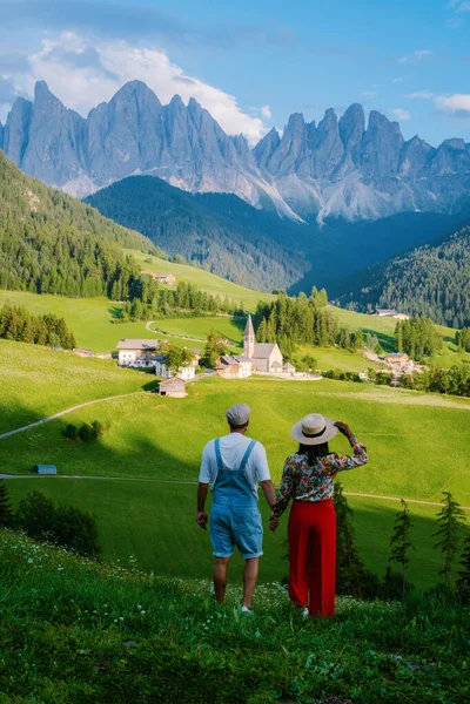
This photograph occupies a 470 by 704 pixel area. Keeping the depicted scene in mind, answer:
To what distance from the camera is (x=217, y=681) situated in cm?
694

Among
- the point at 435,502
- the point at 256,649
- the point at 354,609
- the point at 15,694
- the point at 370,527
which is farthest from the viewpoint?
the point at 435,502

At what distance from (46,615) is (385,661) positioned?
182 inches

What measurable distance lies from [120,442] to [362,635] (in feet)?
229

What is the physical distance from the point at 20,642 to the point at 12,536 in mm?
17250

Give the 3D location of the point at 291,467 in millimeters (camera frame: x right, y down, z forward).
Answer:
(1064, 2160, 11117)

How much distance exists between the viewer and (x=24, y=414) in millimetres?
78562

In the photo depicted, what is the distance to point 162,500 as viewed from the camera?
57.6m

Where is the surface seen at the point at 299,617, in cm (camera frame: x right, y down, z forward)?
(102, 424, 949)

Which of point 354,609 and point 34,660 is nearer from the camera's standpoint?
point 34,660

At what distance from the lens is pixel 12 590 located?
8.76 meters

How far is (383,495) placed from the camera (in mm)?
69000

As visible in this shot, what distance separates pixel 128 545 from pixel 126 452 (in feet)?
94.2

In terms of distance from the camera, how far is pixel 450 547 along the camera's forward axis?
41344 mm

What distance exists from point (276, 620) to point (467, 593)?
5609 mm

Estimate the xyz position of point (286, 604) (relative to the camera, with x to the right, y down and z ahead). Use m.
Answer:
(0.90, 4.46, 10.48)

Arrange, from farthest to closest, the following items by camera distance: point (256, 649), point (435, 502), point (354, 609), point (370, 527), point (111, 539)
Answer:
1. point (435, 502)
2. point (370, 527)
3. point (111, 539)
4. point (354, 609)
5. point (256, 649)

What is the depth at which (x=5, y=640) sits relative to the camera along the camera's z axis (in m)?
7.34

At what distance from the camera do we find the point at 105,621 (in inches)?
326

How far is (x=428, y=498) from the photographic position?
228 feet

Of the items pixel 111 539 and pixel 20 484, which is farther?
pixel 20 484

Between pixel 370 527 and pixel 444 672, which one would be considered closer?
pixel 444 672

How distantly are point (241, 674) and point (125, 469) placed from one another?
6365cm
